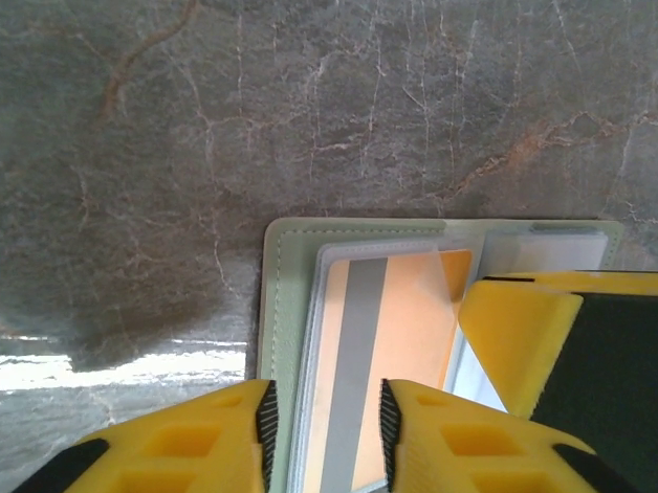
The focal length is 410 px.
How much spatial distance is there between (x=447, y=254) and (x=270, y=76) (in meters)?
0.074

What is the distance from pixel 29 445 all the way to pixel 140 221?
6.0 centimetres

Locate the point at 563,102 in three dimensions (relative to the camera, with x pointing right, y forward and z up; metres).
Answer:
(0.081, 0.142, 0.050)

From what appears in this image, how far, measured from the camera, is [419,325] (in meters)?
0.132

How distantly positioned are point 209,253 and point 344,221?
0.123ft

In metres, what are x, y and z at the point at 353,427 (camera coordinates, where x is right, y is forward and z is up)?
(0.008, 0.133, -0.059)

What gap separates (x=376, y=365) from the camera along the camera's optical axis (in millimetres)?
129

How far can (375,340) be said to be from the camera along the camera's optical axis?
0.126 metres

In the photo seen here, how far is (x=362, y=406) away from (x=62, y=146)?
10.8 centimetres

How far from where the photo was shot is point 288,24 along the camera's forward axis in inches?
3.62

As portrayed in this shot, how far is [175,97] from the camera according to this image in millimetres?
86

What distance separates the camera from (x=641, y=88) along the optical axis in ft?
0.525

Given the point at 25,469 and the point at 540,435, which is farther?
the point at 25,469

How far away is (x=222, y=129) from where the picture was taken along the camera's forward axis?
93mm

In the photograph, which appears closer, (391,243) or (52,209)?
(52,209)

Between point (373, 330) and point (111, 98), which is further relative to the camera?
point (373, 330)

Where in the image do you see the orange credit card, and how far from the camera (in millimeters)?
(413, 329), 132 millimeters

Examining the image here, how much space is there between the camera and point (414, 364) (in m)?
0.137
